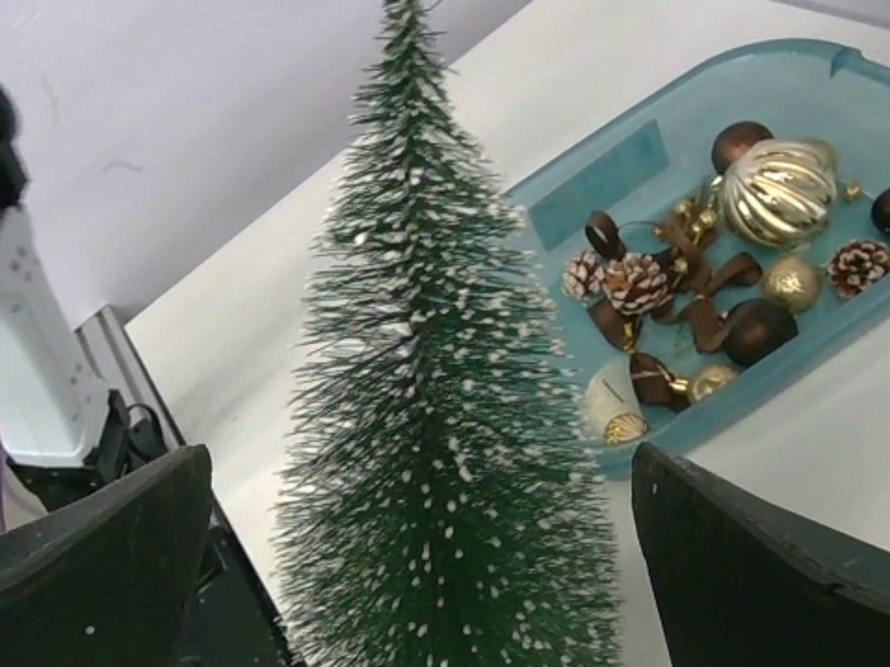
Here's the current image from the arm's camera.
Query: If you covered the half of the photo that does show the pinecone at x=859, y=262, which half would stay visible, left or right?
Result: left
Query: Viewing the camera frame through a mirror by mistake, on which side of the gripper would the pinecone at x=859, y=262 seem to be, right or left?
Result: left
